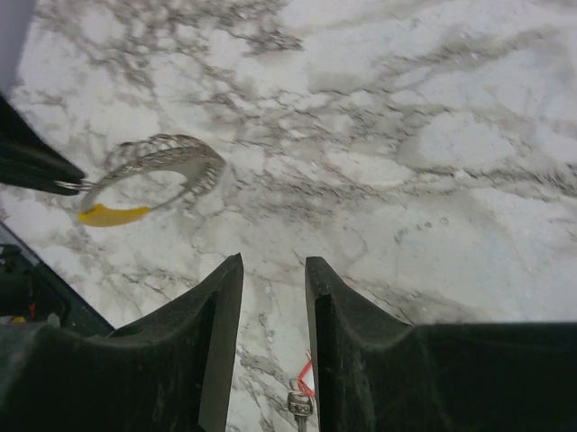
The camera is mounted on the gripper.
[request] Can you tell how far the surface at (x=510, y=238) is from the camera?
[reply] Depth: 0.247 m.
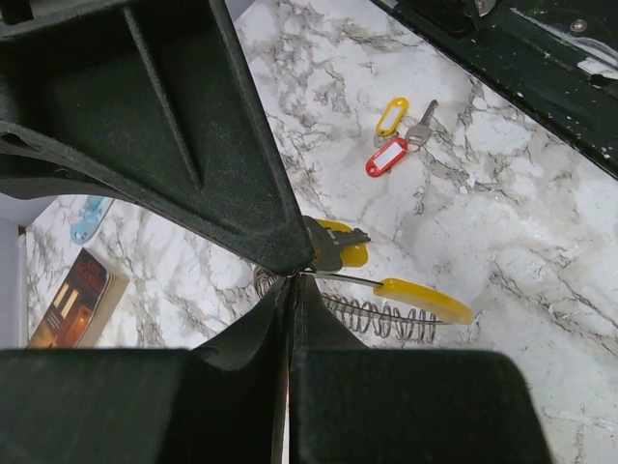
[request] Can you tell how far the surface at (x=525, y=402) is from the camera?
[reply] Depth: 0.031 m.
